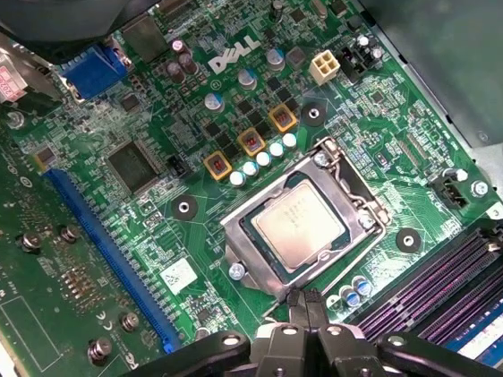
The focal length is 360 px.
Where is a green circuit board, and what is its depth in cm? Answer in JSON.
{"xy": [384, 124], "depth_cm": 17.3}
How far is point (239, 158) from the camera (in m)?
0.17
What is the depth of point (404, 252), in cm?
16.8
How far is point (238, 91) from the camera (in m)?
0.17
